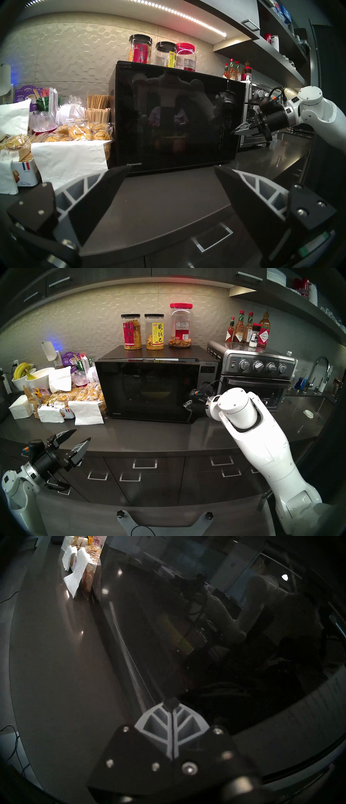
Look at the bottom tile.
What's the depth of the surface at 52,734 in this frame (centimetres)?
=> roughly 14.0 centimetres
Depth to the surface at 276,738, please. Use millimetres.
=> roughly 114 millimetres
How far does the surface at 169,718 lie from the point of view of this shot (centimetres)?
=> roughly 9.1 centimetres
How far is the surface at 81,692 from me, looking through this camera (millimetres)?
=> roughly 200 millimetres
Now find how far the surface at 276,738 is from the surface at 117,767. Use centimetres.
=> roughly 14.9 centimetres
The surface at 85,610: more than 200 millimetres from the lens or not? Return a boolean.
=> true
